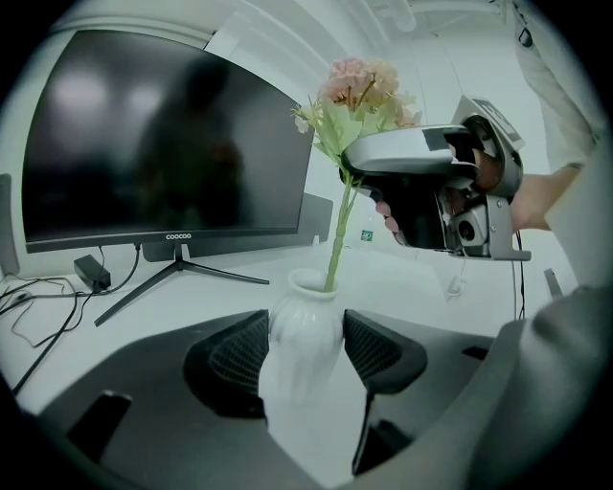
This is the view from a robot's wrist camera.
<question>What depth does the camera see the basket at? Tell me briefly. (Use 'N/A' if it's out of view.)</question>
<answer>N/A</answer>
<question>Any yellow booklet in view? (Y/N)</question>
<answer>N</answer>
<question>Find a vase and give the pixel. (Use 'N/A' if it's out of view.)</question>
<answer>(304,325)</answer>
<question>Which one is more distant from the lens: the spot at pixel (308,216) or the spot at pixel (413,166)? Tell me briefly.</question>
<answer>The spot at pixel (308,216).</answer>
